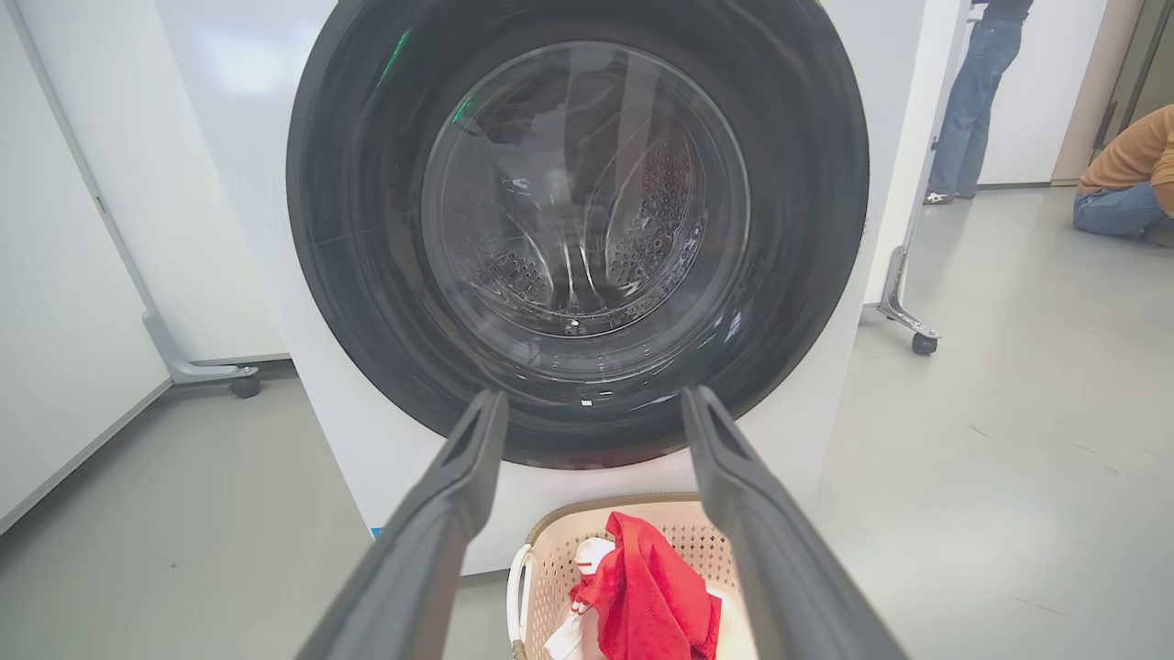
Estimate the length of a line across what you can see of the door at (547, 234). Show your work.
True size ~ 43.2 cm
Edge pixels: (293, 234), (851, 234)
Size in the image = 851 - 293 = 558 px
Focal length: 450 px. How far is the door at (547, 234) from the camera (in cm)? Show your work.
Depth = focal length * true size / size in the image = 450 * 43.2 / 558 = 34.8 cm
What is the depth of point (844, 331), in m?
0.454
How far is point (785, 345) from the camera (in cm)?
40.1
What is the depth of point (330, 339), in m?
0.396
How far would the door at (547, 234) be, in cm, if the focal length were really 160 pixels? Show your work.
Depth = focal length * true size / size in the image = 160 * 43.2 / 558 = 12.4 cm
